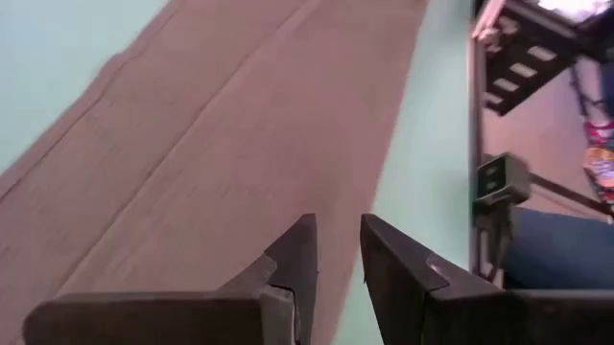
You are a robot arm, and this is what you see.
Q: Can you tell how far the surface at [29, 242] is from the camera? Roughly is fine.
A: about 0.21 metres
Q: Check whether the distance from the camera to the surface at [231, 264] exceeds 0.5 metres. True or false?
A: false
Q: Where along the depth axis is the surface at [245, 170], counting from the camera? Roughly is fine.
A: about 0.29 metres
